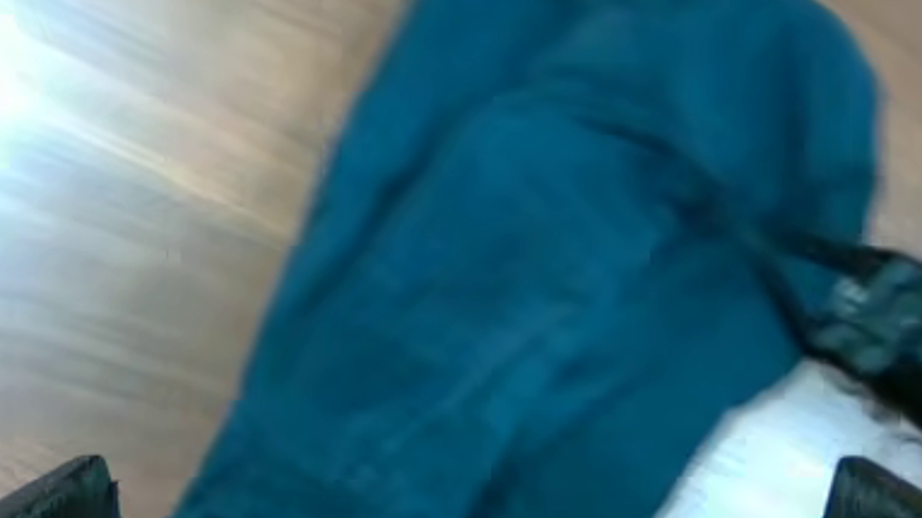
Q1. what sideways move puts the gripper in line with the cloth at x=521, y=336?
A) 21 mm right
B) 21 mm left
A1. A

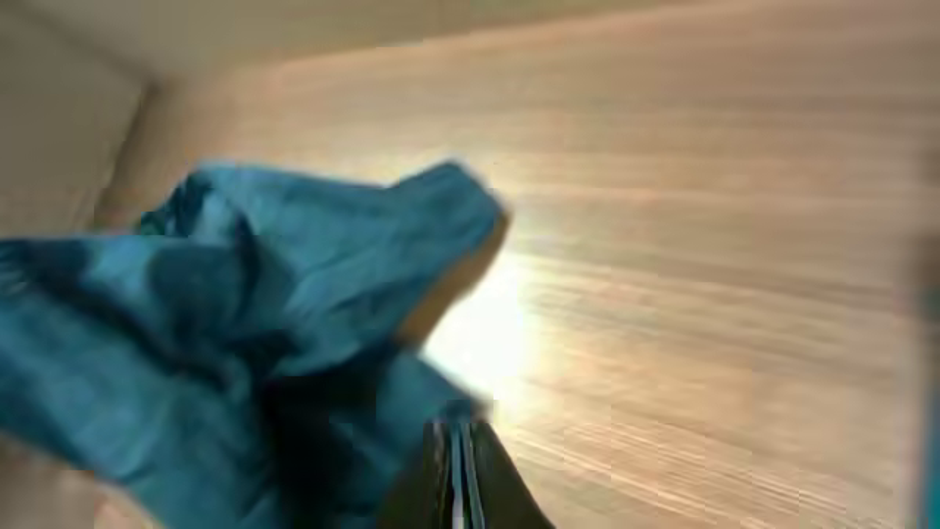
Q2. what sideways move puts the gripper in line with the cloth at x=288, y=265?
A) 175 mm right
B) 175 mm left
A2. B

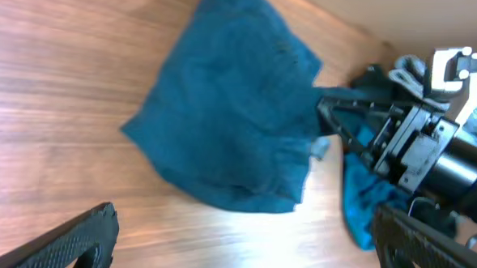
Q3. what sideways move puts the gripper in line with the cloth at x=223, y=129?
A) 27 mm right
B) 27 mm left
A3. B

